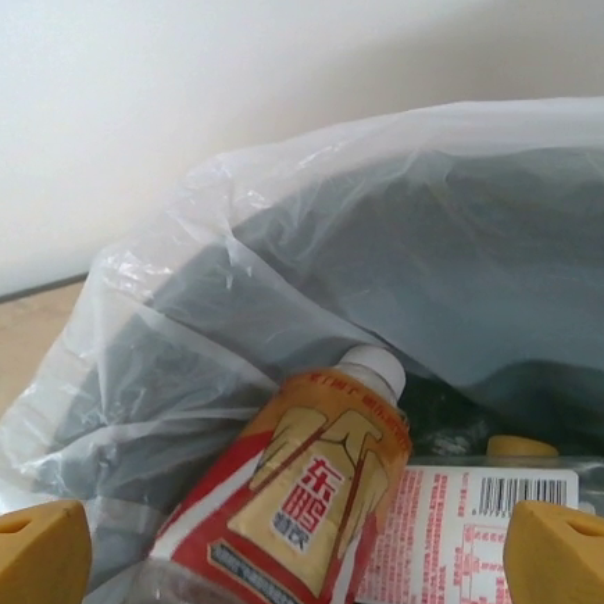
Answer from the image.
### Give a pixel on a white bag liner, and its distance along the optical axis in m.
<339, 181>, 0.159 m

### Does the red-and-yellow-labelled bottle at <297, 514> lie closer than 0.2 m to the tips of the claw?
yes

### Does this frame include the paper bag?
no

